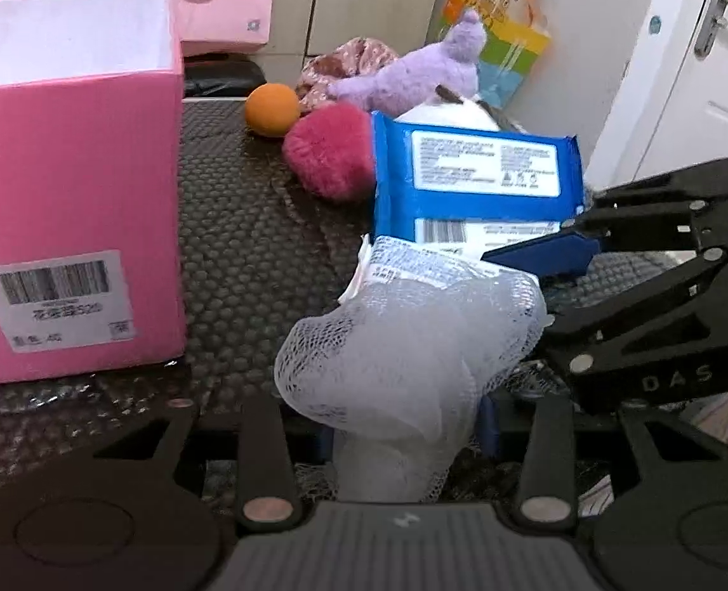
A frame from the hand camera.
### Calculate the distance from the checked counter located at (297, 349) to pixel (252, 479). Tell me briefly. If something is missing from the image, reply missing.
missing

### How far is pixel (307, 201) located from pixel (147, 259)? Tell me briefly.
My estimate is 153 mm.

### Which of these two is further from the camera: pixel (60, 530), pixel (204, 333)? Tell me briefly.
The farther one is pixel (204, 333).

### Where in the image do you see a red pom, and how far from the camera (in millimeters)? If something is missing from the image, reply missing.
(328, 156), 260 mm

